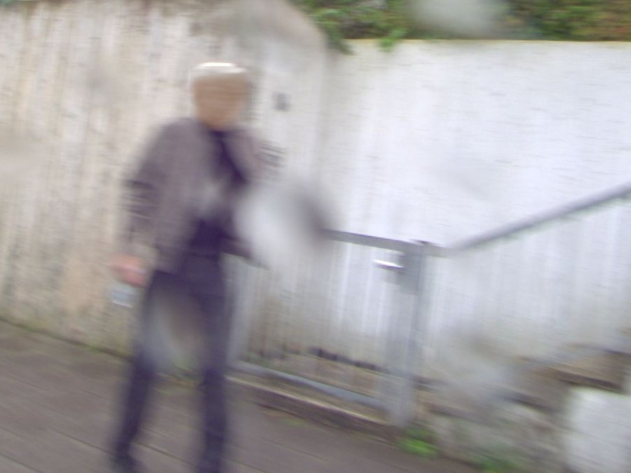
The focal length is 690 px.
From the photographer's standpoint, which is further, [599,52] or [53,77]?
[53,77]

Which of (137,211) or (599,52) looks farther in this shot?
(599,52)

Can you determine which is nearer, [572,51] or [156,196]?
[156,196]

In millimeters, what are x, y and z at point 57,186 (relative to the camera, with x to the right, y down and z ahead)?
(-2128, -397, 5489)

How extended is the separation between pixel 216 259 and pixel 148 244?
0.31 m

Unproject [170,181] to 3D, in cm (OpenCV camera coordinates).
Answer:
(-63, -23, 295)

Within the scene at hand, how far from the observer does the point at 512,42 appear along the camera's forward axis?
5.76 m

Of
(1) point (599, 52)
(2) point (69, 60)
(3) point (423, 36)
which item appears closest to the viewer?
(1) point (599, 52)

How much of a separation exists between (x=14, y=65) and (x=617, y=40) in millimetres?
4873

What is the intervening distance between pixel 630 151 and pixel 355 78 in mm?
2084

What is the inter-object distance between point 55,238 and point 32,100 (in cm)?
120

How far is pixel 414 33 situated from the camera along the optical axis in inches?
234

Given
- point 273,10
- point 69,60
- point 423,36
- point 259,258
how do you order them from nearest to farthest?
1. point 259,258
2. point 273,10
3. point 69,60
4. point 423,36

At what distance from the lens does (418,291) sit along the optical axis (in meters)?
4.26

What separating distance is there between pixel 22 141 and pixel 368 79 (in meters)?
2.98

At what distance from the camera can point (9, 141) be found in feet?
18.7

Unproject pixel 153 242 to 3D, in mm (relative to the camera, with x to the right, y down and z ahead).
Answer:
(-689, 26, 2888)

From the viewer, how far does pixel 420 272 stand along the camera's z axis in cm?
427

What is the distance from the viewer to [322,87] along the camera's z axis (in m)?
5.86

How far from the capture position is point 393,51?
5709mm

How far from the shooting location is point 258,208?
3024mm

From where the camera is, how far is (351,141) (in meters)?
5.84

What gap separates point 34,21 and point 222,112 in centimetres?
364
